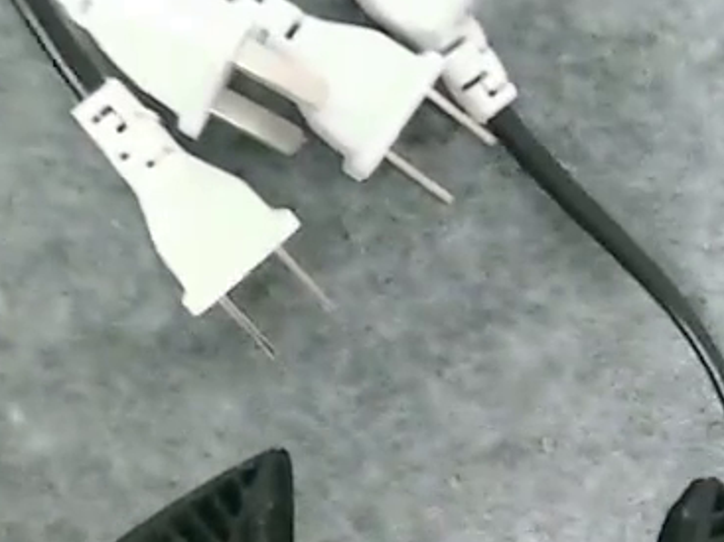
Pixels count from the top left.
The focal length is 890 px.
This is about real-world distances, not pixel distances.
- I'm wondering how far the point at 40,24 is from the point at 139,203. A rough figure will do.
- 33 millimetres
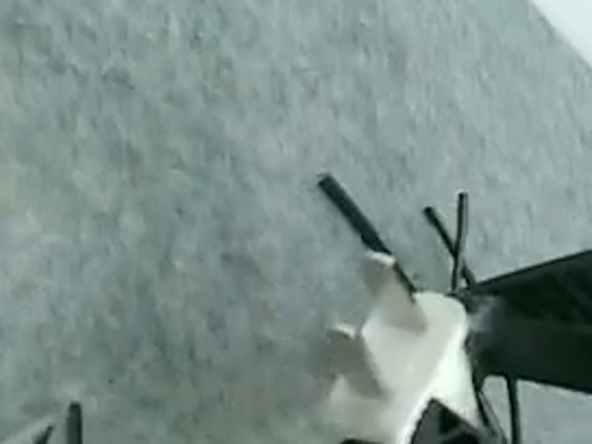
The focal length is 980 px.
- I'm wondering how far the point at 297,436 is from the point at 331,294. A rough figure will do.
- 59 millimetres
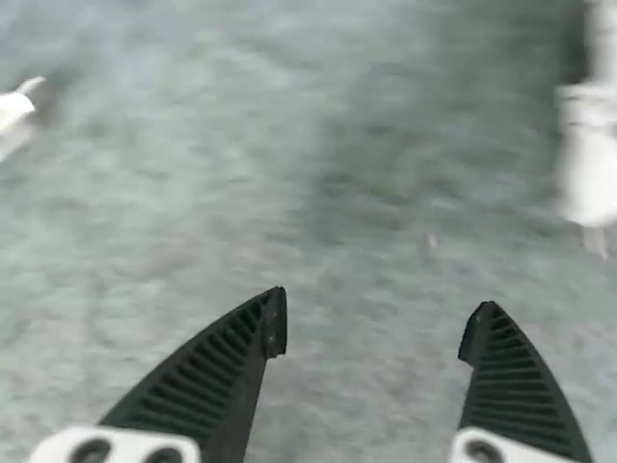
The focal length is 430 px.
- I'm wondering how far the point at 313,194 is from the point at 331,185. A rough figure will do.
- 6 millimetres
